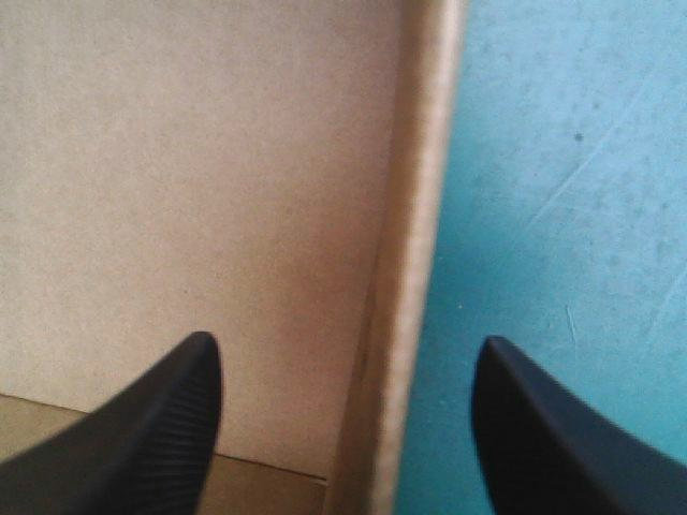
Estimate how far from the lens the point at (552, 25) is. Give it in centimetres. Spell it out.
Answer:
fifteen centimetres
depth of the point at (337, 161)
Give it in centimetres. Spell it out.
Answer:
sixteen centimetres
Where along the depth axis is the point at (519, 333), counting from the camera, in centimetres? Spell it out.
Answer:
sixteen centimetres
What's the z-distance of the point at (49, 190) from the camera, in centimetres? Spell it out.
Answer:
eighteen centimetres
